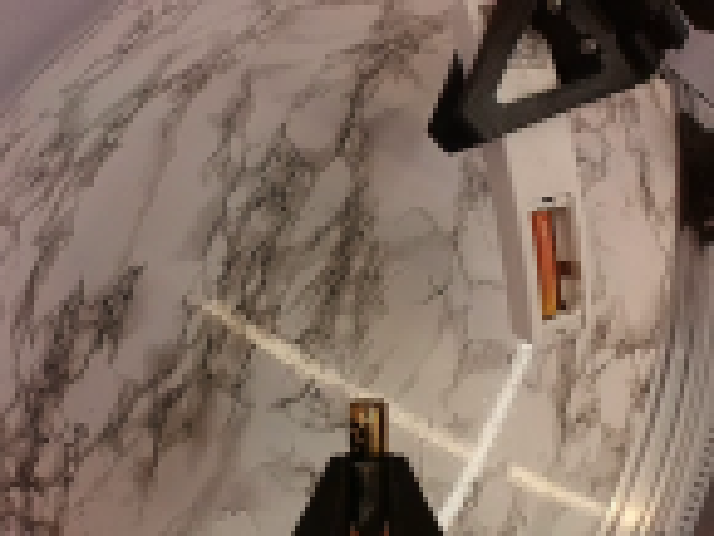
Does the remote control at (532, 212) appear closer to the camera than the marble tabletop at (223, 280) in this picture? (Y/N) Y
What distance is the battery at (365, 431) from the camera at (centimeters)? 8.8cm
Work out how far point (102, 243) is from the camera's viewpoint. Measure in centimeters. 23.6cm
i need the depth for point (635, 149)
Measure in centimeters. 31.5cm
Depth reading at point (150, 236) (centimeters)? 24.1cm
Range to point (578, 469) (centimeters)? 21.3cm
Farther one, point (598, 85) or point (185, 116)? point (185, 116)
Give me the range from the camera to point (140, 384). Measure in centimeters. 20.9cm
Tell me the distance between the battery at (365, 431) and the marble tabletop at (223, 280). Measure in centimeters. 17.8cm
